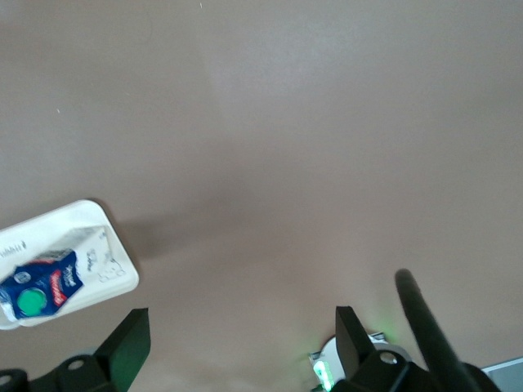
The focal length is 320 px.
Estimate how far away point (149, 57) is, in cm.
56.7
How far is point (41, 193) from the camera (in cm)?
63.3
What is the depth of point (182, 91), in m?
0.586
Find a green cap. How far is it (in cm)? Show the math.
Pixel: (31, 301)
Endpoints: (20, 295), (42, 308)
Span in pixels = √((42 − 20)² + (308 − 295)²) = 26 px
Actual span ≈ 3.6 cm
Distance = focal length × actual span / span in pixels = 320 × 3.6 / 26 = 44.3 cm
